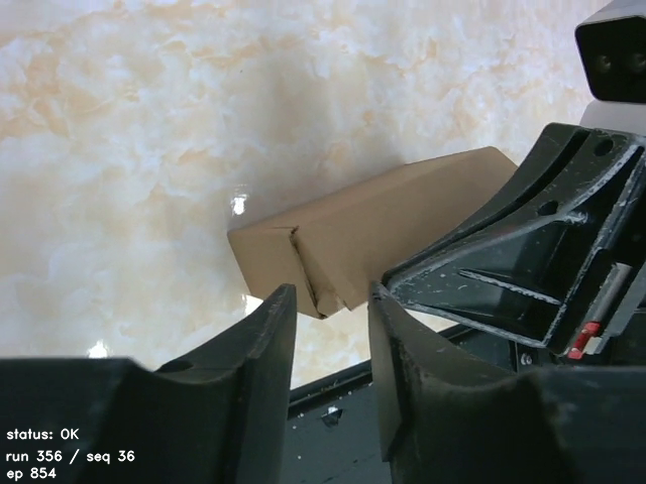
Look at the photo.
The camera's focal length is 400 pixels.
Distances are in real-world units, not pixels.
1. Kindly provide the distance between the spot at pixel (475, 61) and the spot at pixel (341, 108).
7.6 in or so.
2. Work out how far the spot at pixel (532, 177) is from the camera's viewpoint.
The depth is 7.3 in.
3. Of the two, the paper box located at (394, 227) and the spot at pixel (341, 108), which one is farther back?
It would be the spot at pixel (341, 108).
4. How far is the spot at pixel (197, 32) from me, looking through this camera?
Estimated at 10.1 in.
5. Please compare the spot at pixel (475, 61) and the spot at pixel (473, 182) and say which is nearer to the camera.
The spot at pixel (473, 182) is closest.
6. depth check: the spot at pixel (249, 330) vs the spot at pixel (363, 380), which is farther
The spot at pixel (363, 380) is the farther one.
